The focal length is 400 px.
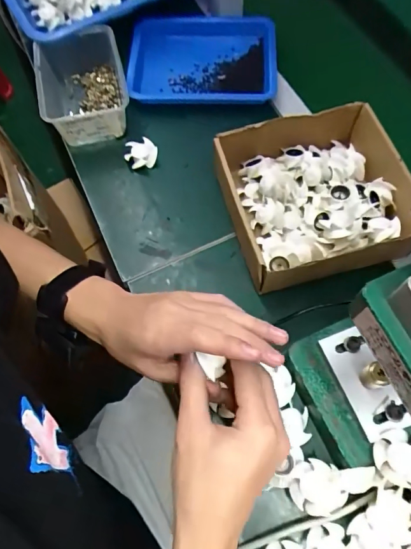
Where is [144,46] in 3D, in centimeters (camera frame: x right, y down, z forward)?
(-9.4, -34.8, 60.5)

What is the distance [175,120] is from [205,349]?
402 mm

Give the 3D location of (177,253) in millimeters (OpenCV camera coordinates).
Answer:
(-34, -26, 488)

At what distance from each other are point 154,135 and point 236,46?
218 mm

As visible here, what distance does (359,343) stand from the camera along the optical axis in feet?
1.252

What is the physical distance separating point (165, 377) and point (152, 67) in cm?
48.3

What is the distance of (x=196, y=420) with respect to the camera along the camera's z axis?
287mm

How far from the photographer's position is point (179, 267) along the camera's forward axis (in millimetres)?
484

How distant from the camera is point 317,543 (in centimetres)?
35.9

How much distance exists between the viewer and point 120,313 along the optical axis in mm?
353

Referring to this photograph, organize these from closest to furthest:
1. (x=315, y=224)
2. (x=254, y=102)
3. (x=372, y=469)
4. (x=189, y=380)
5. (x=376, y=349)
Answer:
(x=376, y=349)
(x=189, y=380)
(x=372, y=469)
(x=315, y=224)
(x=254, y=102)

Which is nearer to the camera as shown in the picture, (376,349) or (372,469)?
(376,349)

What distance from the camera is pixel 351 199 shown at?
0.469m

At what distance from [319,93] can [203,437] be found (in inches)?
40.86

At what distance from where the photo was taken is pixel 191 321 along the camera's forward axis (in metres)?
0.297

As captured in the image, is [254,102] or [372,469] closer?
[372,469]

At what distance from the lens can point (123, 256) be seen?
48.5 centimetres

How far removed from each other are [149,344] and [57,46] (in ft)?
1.684

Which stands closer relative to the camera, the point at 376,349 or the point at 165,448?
the point at 376,349

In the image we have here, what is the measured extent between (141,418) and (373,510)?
1.127 feet

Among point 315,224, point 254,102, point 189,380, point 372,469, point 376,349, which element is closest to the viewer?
point 376,349

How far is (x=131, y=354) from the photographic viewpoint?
34.1cm

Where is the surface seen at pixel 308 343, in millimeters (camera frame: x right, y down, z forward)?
(104, 70, 399)
